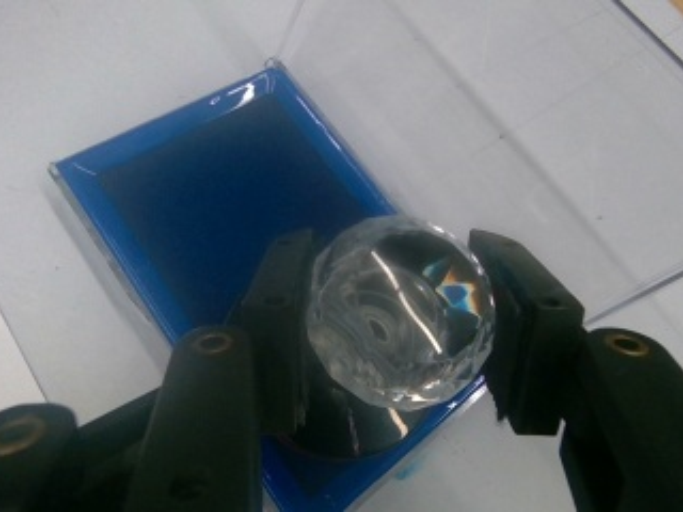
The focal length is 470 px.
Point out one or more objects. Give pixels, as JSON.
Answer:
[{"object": "clear faceted crystal knob", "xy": [398, 289]}]

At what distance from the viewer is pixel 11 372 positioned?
0.14 metres

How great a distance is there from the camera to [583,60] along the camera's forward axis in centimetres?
22.3

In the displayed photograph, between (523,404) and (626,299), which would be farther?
(626,299)

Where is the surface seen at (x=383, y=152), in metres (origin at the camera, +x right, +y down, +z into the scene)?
(0.017, -0.041, 0.185)

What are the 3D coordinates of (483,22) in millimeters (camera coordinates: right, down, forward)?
(68, -113, 221)

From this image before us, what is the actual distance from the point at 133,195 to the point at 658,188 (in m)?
0.21

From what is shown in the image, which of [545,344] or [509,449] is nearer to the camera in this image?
[545,344]

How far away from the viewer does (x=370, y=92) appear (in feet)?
0.64

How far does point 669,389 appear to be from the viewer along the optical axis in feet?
0.20

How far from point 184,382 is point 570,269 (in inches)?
6.34

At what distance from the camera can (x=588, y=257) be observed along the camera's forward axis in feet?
0.60

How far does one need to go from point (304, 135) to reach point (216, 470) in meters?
0.13

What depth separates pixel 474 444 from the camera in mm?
150

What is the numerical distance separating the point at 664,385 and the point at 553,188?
0.15 meters

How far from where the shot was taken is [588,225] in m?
0.19

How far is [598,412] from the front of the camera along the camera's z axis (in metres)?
0.06

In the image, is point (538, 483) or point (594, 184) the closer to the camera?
point (538, 483)
